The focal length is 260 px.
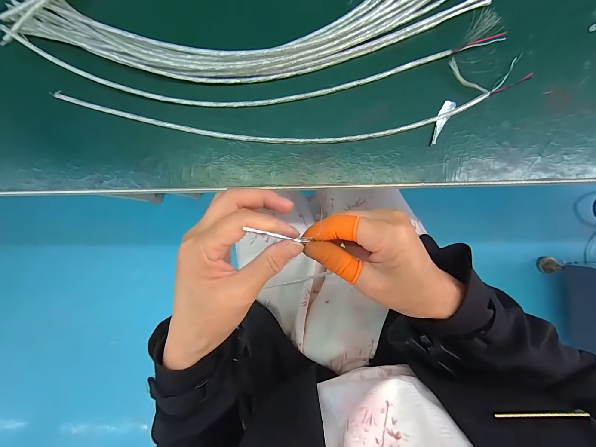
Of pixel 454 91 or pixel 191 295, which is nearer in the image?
pixel 191 295

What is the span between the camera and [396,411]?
0.199m

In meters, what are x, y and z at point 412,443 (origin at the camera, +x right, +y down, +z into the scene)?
(0.078, 0.151, 0.179)

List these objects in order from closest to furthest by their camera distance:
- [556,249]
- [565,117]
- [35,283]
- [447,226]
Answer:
[565,117] → [556,249] → [447,226] → [35,283]

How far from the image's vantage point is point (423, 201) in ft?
4.125

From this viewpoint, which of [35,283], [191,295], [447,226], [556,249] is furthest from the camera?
[35,283]

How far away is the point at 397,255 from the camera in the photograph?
0.594 ft

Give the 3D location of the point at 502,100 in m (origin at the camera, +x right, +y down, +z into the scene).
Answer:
(0.195, -0.118, 0.251)

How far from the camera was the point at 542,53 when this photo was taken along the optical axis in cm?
24.8

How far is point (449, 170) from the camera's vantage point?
0.838 feet

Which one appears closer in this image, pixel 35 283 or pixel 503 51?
pixel 503 51

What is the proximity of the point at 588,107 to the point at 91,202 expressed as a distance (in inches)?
77.14

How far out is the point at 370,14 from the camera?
0.809ft

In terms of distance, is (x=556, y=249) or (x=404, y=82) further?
(x=556, y=249)

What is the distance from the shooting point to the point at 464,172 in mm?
255

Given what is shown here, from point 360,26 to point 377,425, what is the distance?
1.105 feet

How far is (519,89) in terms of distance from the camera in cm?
24.9

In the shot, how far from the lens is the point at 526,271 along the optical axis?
3.324 feet

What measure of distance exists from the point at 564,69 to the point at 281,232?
309mm

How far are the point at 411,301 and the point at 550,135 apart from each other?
0.723 ft

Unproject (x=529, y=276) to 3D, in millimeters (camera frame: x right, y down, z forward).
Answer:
(885, 201, 1001)

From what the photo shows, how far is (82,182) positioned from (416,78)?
0.350 meters
